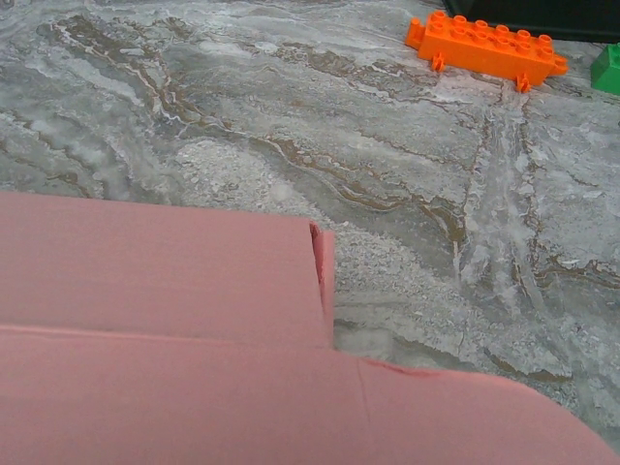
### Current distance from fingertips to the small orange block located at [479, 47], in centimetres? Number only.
27.4

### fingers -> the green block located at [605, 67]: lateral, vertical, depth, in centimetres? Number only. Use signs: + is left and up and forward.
-22.1, 6.4, 23.7

